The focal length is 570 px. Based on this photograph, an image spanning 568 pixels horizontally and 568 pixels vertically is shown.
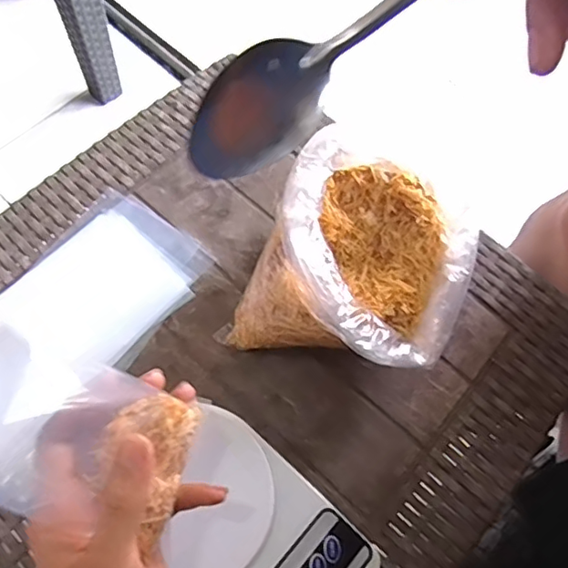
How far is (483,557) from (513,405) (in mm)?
181

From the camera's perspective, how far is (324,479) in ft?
1.36

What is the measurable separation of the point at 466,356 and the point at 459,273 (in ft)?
0.30

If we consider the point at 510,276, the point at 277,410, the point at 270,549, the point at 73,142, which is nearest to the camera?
the point at 270,549

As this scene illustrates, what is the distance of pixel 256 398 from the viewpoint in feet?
1.44

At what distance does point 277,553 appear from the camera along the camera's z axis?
1.226ft

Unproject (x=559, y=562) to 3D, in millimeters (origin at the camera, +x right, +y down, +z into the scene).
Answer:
(230, 233, 485)

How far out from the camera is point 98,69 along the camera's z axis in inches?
38.96

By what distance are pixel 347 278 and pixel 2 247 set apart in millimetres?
285

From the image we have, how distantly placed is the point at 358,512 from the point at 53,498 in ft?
0.71

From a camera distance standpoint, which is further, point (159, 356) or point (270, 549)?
point (159, 356)

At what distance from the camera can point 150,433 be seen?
1.000 feet

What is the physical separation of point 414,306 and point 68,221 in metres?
0.29

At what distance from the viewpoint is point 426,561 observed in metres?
0.40

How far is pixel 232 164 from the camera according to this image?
20.3 centimetres

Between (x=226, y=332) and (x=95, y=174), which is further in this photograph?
(x=95, y=174)

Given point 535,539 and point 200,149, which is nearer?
point 200,149

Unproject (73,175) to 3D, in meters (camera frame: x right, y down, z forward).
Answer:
(-0.186, -0.096, 0.501)

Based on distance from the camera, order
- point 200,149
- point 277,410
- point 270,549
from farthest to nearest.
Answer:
point 277,410, point 270,549, point 200,149

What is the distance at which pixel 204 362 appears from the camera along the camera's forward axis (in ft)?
1.47

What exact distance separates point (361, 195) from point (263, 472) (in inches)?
8.36

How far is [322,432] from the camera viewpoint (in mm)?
430

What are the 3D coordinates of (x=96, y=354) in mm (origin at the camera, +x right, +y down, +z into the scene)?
(-143, 54, 434)
